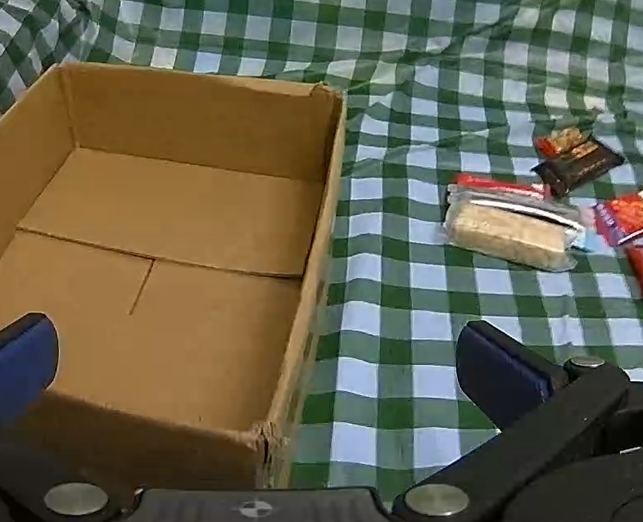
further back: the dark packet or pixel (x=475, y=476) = the dark packet
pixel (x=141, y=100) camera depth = 0.541 m
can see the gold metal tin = no
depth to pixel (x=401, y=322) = 0.494 m
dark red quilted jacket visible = no
